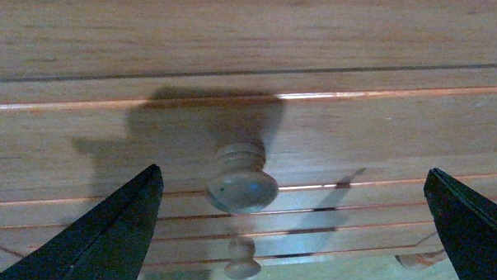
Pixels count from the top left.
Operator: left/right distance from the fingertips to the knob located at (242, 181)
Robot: left 1.5 centimeters
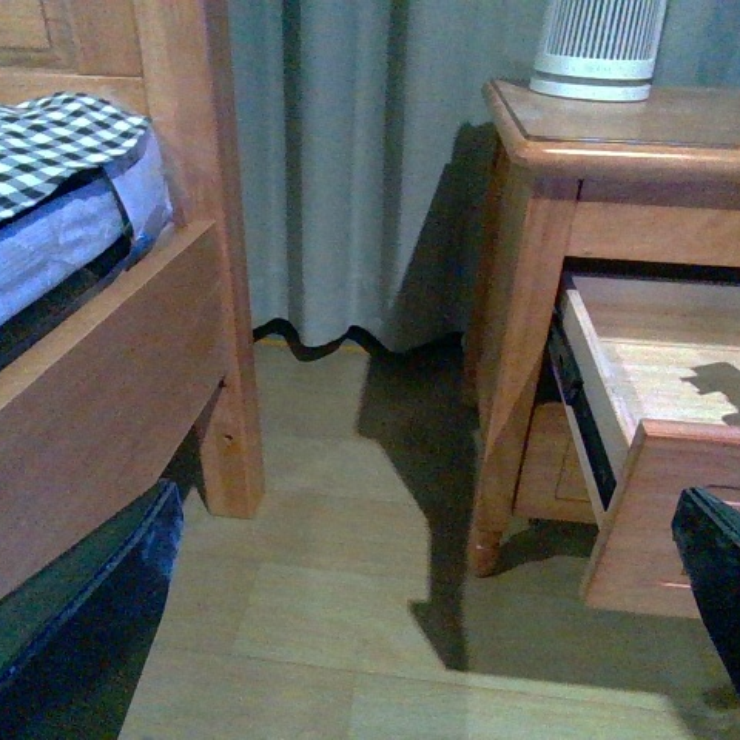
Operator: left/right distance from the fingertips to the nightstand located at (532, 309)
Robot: right 12.8 centimeters
